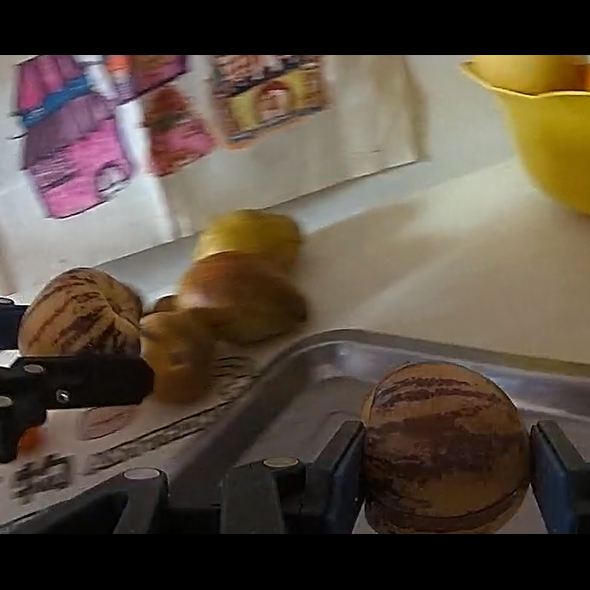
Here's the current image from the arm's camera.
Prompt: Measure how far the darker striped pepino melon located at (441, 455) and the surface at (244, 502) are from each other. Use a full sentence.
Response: The surface at (244, 502) lies at a distance from the darker striped pepino melon located at (441, 455) of about 47 mm.

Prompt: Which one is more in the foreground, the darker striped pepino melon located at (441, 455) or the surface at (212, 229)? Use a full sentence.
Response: Comparing the darker striped pepino melon located at (441, 455) with the surface at (212, 229), the nearer to the camera is the darker striped pepino melon located at (441, 455).

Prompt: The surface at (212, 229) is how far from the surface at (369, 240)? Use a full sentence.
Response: The Euclidean distance from the surface at (369, 240) to the surface at (212, 229) measures 110 mm.

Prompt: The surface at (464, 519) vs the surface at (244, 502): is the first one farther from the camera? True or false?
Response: true

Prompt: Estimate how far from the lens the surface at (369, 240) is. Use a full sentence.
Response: The estimated depth of the surface at (369, 240) from the camera is 437 mm.

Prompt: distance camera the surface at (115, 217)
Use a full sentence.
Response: From the look of it, the surface at (115, 217) is 429 mm from the camera.

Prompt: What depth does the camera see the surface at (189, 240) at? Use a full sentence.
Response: From where the picture was taken, the surface at (189, 240) is about 453 mm away.

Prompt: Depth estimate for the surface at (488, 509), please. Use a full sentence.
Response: The camera is separated from the surface at (488, 509) by 116 mm.

